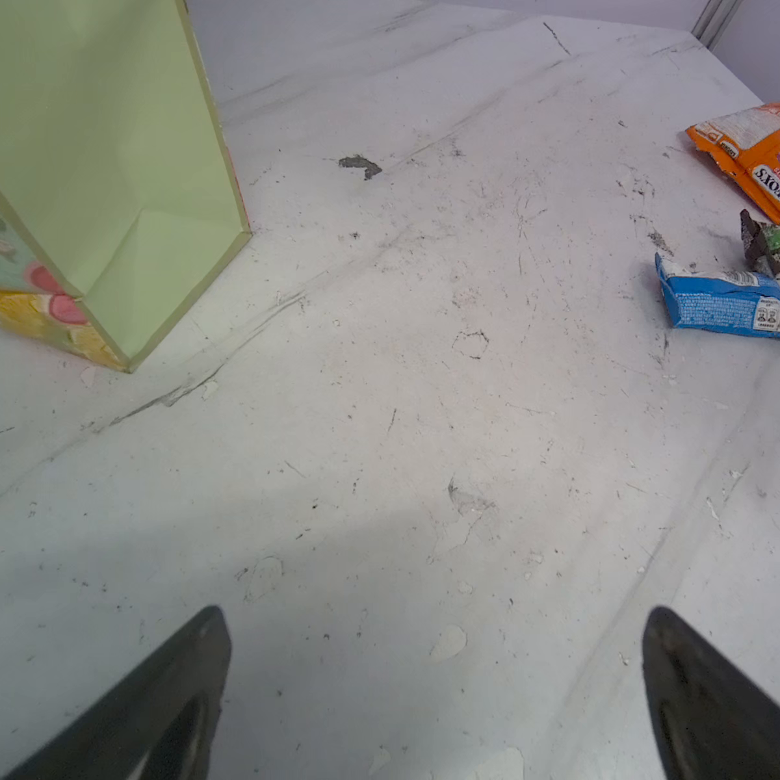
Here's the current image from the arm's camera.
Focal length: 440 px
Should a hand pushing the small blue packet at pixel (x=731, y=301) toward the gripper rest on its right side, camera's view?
yes
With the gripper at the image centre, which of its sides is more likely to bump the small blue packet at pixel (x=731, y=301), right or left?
right
